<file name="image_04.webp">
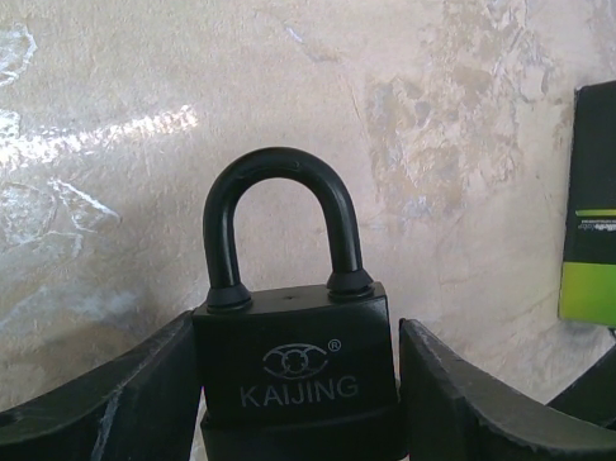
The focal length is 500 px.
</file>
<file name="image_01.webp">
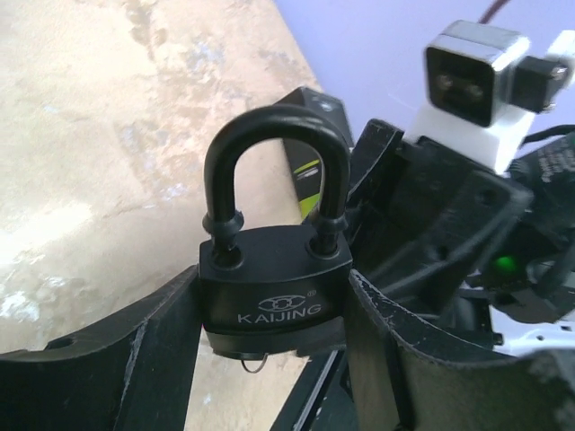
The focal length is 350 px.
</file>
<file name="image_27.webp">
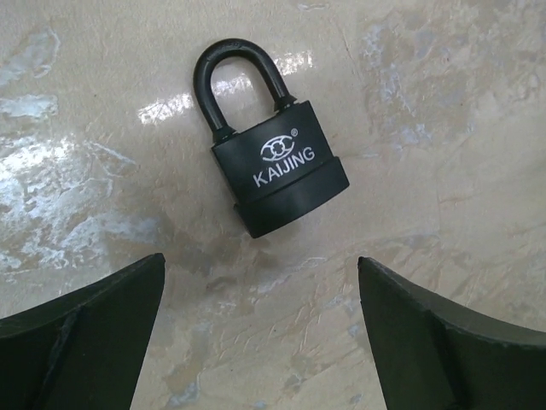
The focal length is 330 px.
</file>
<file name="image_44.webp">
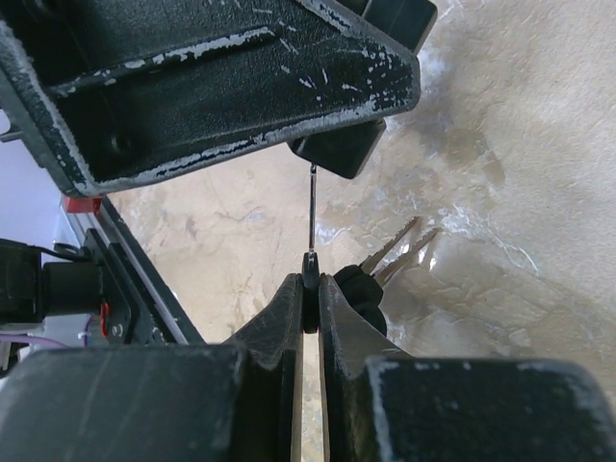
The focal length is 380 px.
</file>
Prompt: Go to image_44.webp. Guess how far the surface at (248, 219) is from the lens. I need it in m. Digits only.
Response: 0.277

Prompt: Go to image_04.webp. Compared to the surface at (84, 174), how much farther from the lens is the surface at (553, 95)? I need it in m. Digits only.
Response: 0.189

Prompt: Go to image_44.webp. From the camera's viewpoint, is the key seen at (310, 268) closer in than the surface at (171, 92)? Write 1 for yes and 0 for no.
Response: 0

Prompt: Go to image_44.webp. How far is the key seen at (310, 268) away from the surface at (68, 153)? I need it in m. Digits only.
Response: 0.080

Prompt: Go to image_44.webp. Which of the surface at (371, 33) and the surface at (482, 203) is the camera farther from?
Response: surface at (482, 203)

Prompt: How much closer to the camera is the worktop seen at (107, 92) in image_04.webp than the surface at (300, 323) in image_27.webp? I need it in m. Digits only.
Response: 0.027

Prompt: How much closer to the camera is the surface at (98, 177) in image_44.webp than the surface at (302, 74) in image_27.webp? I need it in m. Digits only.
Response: 0.090

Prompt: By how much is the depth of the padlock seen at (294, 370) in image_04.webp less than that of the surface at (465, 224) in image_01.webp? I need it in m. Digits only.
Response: 0.038

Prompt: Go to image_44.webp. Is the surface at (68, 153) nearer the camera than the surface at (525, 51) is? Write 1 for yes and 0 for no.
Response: 1

